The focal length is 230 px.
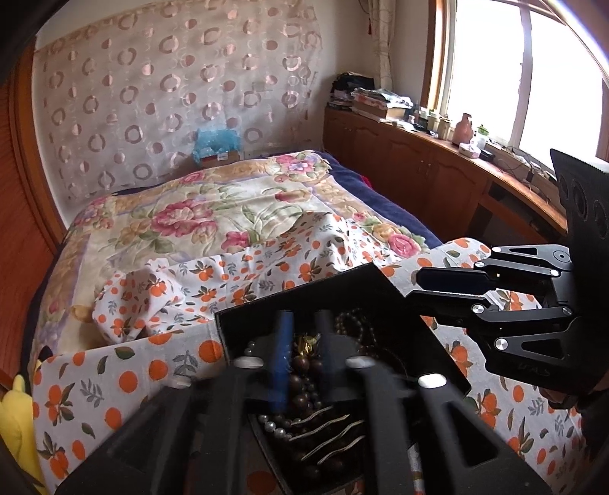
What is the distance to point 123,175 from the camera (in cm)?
133.2

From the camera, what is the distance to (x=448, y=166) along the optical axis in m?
1.048

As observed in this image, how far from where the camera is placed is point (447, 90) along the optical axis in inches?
48.34

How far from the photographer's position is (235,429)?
49 millimetres

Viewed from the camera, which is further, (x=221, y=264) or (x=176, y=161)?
(x=176, y=161)

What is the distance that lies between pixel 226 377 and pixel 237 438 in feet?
0.092

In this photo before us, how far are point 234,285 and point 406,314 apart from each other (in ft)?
1.564

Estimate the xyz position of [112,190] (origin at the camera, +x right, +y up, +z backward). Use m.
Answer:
(-1.521, 0.545, -1.335)

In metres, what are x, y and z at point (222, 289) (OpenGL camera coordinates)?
(-0.203, -0.076, -0.556)

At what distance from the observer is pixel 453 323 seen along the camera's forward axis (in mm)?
112

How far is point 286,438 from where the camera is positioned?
0.117 m

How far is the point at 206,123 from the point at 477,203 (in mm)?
1898

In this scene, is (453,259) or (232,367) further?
(453,259)

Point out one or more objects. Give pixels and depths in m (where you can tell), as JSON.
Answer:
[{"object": "orange-print sheet", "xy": [115, 381]}, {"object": "cluttered wooden cabinet", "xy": [418, 167], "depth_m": 1.242}, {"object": "window", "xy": [495, 60]}, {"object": "bed", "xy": [235, 214], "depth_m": 0.832}, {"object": "ring-patterned curtain", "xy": [171, 95]}]

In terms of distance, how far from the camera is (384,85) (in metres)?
1.456

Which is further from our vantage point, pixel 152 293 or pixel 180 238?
pixel 180 238

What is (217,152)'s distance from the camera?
1511 millimetres

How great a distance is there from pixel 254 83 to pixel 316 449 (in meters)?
1.991
